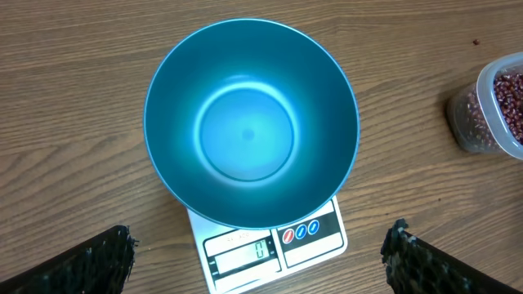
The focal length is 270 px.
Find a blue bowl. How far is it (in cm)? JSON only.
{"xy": [251, 119], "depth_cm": 26.7}
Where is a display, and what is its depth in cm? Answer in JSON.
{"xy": [253, 252], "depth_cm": 26.4}
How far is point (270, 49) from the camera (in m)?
0.239
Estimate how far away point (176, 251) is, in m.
0.269
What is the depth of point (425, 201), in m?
0.328
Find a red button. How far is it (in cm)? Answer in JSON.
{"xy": [288, 238], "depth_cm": 27.2}
